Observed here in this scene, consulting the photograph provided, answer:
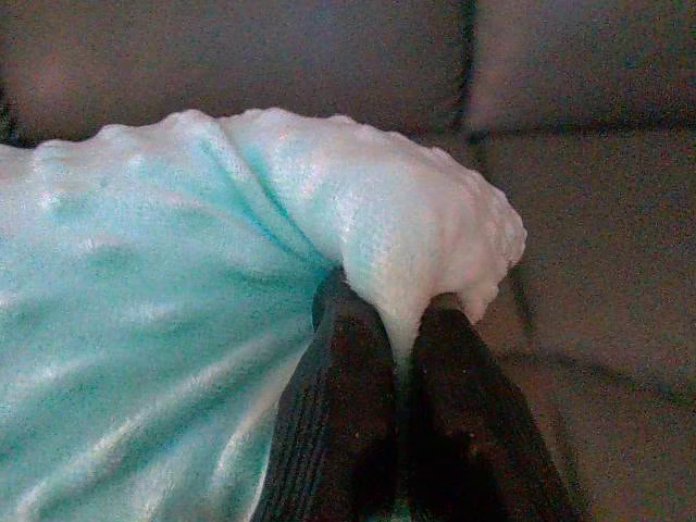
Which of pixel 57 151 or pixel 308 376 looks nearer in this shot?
pixel 308 376

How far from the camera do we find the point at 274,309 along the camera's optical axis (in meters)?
0.107

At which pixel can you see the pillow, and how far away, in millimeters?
(163, 272), 98 millimeters

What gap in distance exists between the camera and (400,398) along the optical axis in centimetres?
7.2

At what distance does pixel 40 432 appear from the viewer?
0.083m

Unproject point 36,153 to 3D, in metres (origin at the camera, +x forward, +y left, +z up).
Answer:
(0.120, 0.086, 0.028)

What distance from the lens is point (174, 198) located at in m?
0.104

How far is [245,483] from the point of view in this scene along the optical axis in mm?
84

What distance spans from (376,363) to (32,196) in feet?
0.297

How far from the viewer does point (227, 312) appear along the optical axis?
102 mm

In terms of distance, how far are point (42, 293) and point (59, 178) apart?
3.1 cm

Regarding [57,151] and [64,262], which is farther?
[57,151]

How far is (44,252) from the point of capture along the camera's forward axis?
94 mm

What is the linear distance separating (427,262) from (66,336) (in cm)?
7.4

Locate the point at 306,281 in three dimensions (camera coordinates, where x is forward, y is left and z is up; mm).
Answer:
(107, 10, -6)

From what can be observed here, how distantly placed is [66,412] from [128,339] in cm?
1.7

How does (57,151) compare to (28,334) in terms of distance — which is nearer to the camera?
(28,334)

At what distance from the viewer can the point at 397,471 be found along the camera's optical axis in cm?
6.8
